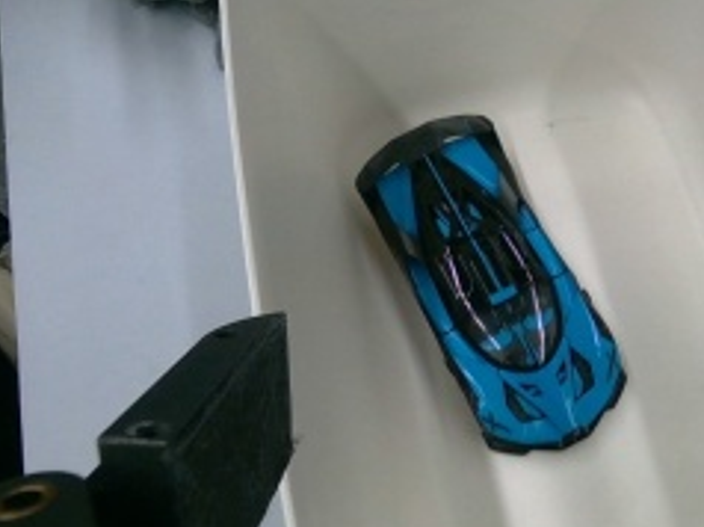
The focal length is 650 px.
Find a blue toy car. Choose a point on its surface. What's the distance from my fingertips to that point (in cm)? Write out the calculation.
Where the fingertips would meet: at (499, 342), depth ≈ 11.2 cm
Blue toy car: at (530, 347), depth ≈ 26.7 cm
Forward = object depth - fingertip depth = 26.7 - 11.2 = 15.5 cm
Right of the fingertips ≈ 2.5 cm
Down from the fingertips ≈ 1.1 cm
Distance = sqrt(forward^2 + right^2 + down^2) = sqrt(15.5^2 + 2.5^2 + 1.1^2) = 15.7 cm
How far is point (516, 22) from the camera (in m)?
0.290
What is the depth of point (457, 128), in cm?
28.6
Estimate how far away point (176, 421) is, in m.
0.069
